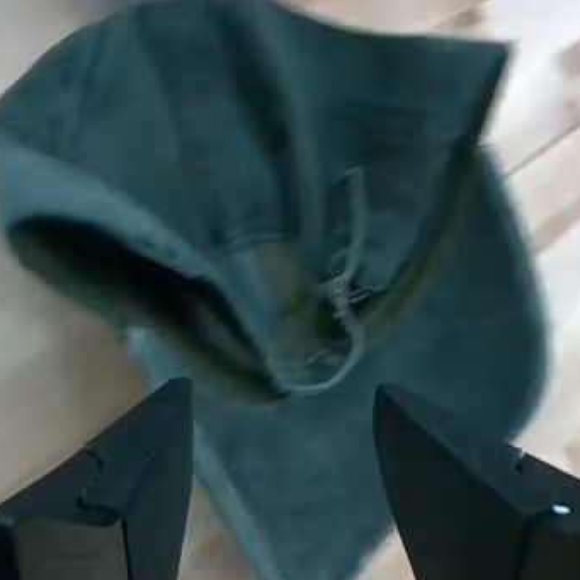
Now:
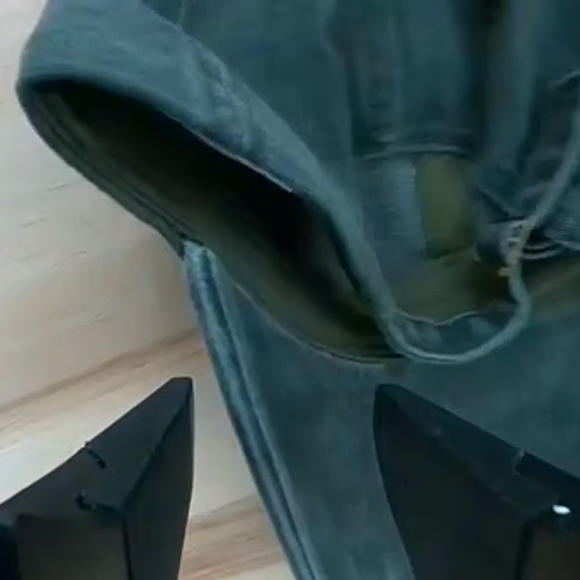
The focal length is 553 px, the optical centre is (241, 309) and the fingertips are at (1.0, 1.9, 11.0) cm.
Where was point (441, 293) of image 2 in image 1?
[298, 341]
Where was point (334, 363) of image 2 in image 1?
[242, 409]
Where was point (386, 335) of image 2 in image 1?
[273, 379]
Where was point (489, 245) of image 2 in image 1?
[322, 299]
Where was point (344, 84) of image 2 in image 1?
[195, 199]
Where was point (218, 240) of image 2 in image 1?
[147, 323]
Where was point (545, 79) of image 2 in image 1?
[327, 179]
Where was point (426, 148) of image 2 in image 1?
[259, 238]
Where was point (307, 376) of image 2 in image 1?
[225, 422]
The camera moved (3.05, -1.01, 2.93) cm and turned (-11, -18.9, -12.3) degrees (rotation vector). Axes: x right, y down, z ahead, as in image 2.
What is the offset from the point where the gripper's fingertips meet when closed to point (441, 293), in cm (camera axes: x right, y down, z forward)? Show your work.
Same point in image 1: (298, 341)
Lens distortion: small
With the camera's turn undone = (298, 341) rotated by (11, 18.9, 12.3) degrees = (499, 266)
Shift in x = 499 - 441 = 58 px
Pixels from centre = 499 - 241 = 258 px
Depth = (focal length × move right - pixels from centre × move ahead) / shift = (553 × 3.05 - 258 × 2.93) / 58 = (1686.65 - 755.94) / 58 = 930.71 / 58 = 16.0 cm
Right of the camera = (x - centre x) × depth / focal length = (441 - 241) × 16.0 / 553 = 5.8 cm
Down from the camera = (y - centre y) × depth / focal length = (293 - 309) × 16.0 / 553 = -0.5 cm
Offset = (right, down, depth) - fingertips = (5.8, -0.5, 16.0) - (1.0, 1.9, 11.0) = (4.8, -2.4, 5.0) cm
If I closed now, would that point be between the fingertips? no
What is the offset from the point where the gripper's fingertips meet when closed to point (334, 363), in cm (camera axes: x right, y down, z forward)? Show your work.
Same point in image 1: (242, 409)
Lens distortion: small
With the camera's turn undone = (242, 409) rotated by (11, 18.9, 12.3) degrees = (418, 322)
Shift in x = 418 - 334 = 84 px
Pixels from centre = 418 - 241 = 177 px
Depth = (focal length × move right - pixels from centre × move ahead) / shift = (553 × 3.05 - 177 × 2.93) / 84 = (1686.65 - 518.61) / 84 = 1168.04 / 84 = 13.9 cm
Right of the camera = (x - centre x) × depth / focal length = (334 - 241) × 13.9 / 553 = 2.3 cm
Down from the camera = (y - centre y) × depth / focal length = (363 - 309) × 13.9 / 553 = 1.4 cm
Offset = (right, down, depth) - fingertips = (2.3, 1.4, 13.9) - (1.0, 1.9, 11.0) = (1.3, -0.5, 2.9) cm
If I closed now, would that point be between the fingertips? no
